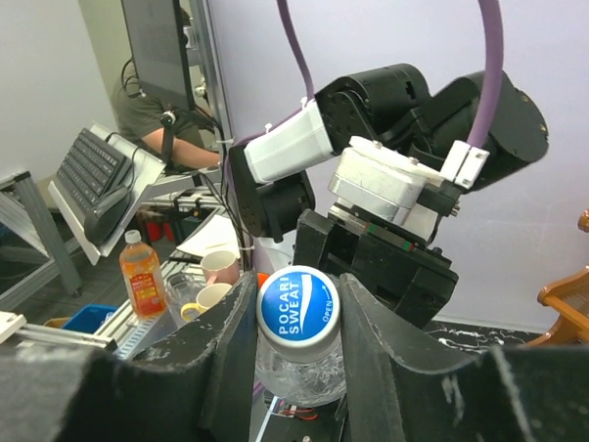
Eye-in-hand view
Tell me the distance from the camera to the surface at <246, 433>. Round it.
4 inches.
Check: the surface at <104, 211> nearer than 50 inches to camera?
Yes.
Estimate depth: the surface at <30, 242>. Round it.
87 inches.
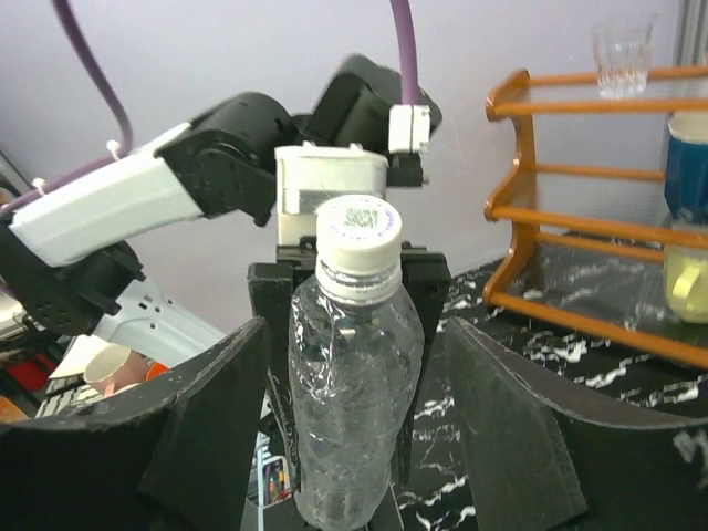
Tell me the distance from the camera to the surface at <387, 388>. Round it.
6 inches.
Check: the surface at <581, 96> nearer than 30 inches to camera?
Yes.
Estimate depth: the surface at <441, 351>. Round it.
26 inches.
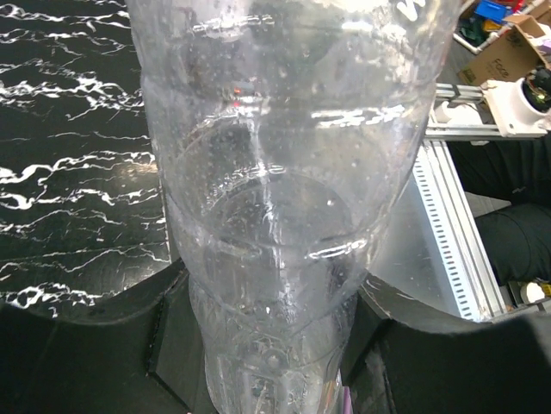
Tell me the distance from the camera to the surface at <99, 317>. Round it.
3 inches.
Check: the surface at <80, 133> nearer than 10 inches to camera?
No.
Estimate depth: the surface at <109, 129>. Round it.
21 inches.
